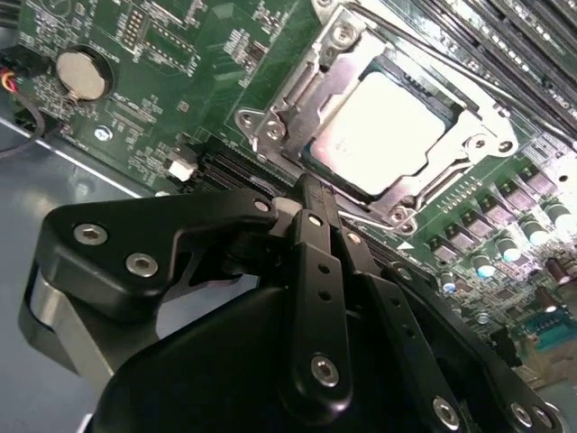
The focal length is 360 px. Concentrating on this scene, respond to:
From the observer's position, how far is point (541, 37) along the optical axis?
0.123 meters

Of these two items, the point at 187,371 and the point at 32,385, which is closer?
the point at 187,371

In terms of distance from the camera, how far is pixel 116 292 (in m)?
0.065

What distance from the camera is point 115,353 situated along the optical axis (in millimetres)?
64

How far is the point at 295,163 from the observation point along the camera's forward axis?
163 millimetres

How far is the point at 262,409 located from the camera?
59 millimetres

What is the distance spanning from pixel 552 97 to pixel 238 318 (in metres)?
0.142

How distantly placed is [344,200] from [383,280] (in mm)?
76

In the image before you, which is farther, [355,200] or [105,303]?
[355,200]

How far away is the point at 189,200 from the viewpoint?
3.81 inches

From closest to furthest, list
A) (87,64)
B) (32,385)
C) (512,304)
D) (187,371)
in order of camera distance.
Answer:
(187,371) → (32,385) → (87,64) → (512,304)

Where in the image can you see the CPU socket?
(388, 125)

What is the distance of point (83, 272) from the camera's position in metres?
0.065

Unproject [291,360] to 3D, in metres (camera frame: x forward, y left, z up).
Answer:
(0.062, -0.001, -0.025)

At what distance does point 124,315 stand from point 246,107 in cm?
10.8

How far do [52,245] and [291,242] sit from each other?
2.35 inches

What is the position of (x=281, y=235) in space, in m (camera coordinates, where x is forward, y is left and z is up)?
(0.112, 0.002, -0.007)

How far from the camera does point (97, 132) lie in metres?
0.166
